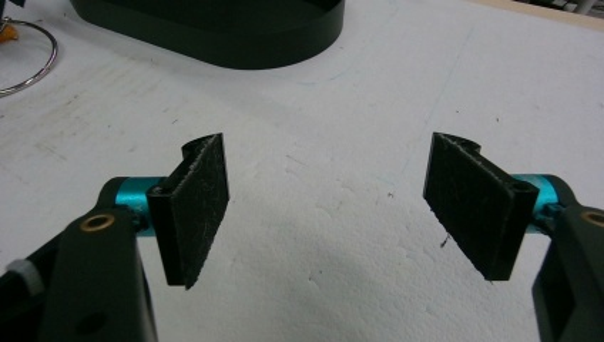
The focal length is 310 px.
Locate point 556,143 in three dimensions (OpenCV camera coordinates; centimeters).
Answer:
(15.7, -1.7, 18.9)

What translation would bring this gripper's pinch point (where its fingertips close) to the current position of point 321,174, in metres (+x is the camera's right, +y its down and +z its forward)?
(0.002, -0.004, 0.066)

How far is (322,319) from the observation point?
13.2cm

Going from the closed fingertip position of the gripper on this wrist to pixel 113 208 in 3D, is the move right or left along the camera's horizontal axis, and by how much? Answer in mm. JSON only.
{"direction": "left", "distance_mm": 54}

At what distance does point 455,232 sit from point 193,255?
0.076m

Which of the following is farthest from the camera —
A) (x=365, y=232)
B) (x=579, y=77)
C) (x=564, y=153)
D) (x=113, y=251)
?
(x=579, y=77)

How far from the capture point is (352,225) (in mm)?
158

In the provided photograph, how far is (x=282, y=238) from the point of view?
155mm

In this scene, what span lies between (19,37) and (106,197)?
1.041 feet

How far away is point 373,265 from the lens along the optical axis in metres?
0.145

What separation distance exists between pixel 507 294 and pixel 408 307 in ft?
0.148

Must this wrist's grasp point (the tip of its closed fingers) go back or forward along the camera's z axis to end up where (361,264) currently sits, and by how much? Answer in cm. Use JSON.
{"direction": "forward", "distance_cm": 3.4}

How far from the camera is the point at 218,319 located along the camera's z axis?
13.3 cm

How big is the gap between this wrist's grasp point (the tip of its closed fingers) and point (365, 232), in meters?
0.055

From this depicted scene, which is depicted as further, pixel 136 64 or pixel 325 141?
pixel 136 64

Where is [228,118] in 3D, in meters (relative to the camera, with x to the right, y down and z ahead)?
(-0.049, -0.035, 0.209)

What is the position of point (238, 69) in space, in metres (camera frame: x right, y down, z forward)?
(-0.050, -0.080, 0.244)

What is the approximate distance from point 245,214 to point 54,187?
11.5cm

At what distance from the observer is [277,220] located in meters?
0.161

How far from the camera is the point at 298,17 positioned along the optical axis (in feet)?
0.956

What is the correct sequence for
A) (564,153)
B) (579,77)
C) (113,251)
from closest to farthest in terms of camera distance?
(113,251), (564,153), (579,77)

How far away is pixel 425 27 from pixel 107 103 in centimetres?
26.9

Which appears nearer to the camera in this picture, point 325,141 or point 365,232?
point 365,232

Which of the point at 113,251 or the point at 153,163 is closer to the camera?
the point at 113,251

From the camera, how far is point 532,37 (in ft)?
0.862

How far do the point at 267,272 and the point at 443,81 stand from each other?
7.33 inches

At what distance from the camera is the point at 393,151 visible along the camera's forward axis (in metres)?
0.188
